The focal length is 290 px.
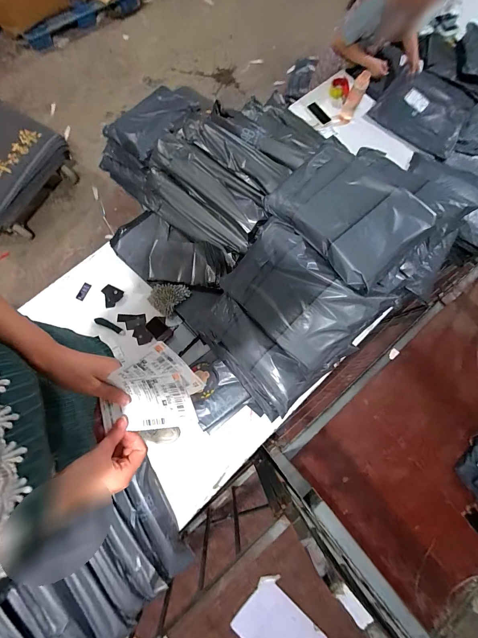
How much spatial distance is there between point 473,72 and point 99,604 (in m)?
3.099

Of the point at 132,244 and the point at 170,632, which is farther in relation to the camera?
the point at 132,244

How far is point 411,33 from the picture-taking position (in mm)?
1546

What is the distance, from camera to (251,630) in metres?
1.458

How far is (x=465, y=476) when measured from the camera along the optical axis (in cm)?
165.7

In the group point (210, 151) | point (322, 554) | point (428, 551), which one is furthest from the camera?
point (428, 551)

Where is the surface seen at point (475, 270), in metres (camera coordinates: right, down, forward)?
(1.024, -0.209, 1.243)

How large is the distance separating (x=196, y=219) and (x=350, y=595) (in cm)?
131.4

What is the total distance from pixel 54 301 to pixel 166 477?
919 millimetres

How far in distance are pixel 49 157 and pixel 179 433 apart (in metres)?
2.037

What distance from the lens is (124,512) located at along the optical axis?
1.084 meters

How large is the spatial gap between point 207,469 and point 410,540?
1259 mm

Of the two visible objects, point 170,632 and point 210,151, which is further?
point 210,151

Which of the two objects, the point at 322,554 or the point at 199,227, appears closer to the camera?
the point at 322,554

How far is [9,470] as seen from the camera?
21.3 cm

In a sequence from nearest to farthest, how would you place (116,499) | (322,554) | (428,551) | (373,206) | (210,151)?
(322,554), (373,206), (116,499), (210,151), (428,551)

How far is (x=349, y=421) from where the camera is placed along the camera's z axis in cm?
171.0

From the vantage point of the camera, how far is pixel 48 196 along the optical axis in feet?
7.157

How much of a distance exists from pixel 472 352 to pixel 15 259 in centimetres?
310.6

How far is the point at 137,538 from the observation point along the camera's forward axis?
106.4 centimetres

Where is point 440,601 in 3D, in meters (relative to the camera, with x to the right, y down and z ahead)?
(1.076, 1.513, 1.539)

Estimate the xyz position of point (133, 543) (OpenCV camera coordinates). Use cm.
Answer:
(-38.8, 82.2, 105.5)

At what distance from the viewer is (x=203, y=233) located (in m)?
1.303
